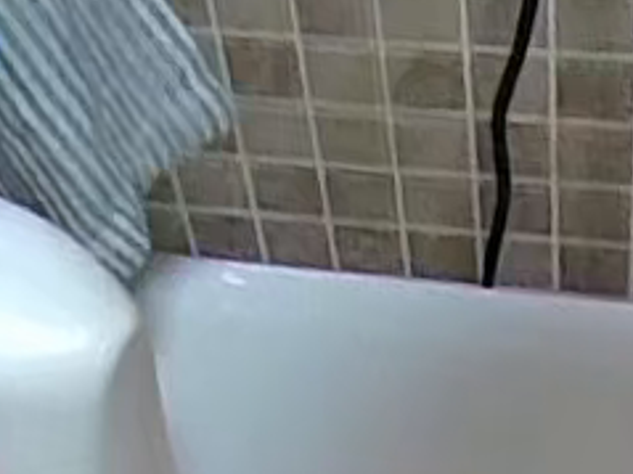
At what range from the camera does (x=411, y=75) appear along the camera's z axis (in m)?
0.760

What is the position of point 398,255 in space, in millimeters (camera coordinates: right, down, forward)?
(46, 10, 861)

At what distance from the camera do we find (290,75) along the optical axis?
2.572ft

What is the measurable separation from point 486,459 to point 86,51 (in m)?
0.307

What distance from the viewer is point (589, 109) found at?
29.33 inches

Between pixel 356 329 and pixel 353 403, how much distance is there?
4.1 centimetres

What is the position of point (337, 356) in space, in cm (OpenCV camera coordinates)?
(1.0, 5.4, 70.0)

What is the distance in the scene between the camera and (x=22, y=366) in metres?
0.396

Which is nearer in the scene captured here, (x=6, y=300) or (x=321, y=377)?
(x=6, y=300)

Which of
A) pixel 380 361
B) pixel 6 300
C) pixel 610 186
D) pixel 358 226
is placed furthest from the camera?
pixel 358 226

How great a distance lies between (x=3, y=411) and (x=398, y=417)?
0.330 m

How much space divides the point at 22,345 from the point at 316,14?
38.7cm

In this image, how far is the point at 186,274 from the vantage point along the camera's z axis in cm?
70.4

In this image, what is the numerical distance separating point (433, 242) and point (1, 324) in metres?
0.469

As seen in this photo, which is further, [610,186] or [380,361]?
[610,186]

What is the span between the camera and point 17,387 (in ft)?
1.306

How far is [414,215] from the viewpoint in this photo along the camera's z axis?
833 millimetres

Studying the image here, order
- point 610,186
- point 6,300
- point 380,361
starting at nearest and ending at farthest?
1. point 6,300
2. point 380,361
3. point 610,186

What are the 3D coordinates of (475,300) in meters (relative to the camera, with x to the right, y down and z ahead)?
(0.069, 0.028, 0.670)

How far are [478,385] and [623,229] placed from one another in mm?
152

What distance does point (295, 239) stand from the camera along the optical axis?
0.876 meters

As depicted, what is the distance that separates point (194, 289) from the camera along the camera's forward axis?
0.704m
